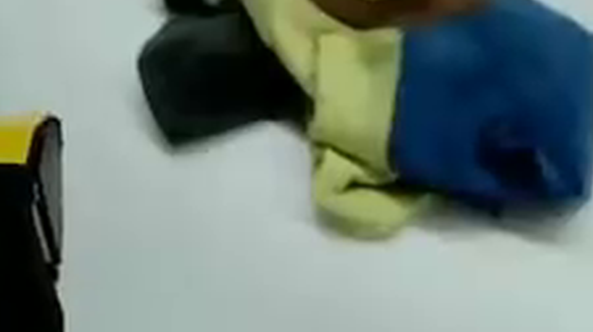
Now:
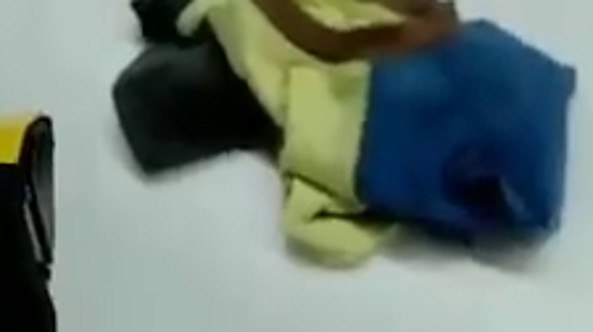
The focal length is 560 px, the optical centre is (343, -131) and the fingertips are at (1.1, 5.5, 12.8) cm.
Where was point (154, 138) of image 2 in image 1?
[179, 110]
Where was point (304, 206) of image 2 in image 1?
[335, 177]
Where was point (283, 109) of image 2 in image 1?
[312, 78]
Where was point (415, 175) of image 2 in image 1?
[448, 145]
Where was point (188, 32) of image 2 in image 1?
[214, 2]
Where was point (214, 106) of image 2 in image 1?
[242, 76]
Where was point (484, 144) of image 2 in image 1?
[516, 114]
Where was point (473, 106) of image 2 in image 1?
[506, 76]
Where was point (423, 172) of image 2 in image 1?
[456, 142]
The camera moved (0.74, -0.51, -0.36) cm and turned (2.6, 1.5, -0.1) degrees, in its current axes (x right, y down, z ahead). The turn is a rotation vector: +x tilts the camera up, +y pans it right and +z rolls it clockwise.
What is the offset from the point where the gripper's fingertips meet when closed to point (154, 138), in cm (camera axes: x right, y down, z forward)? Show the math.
Same point in image 1: (179, 110)
Lens distortion: too large to triangulate
Estimated depth: about 24.6 cm
Right of the camera: about -9.5 cm
Down from the camera: about 13.5 cm
From the fingertips = (right, down, depth) - fingertips = (-9.5, 13.5, 24.6) - (1.1, 5.5, 12.8) = (-10.6, 8.0, 11.8) cm
Is that point where the fingertips would close? no
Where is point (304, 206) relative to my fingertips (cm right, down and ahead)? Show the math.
Same point in image 1: (335, 177)
Lens distortion: too large to triangulate
Estimated depth: about 20.9 cm
Right of the camera: about -1.7 cm
Down from the camera: about 14.5 cm
From the fingertips = (right, down, depth) - fingertips = (-1.7, 14.5, 20.9) - (1.1, 5.5, 12.8) = (-2.8, 9.0, 8.1) cm
Is that point where the fingertips would close? no
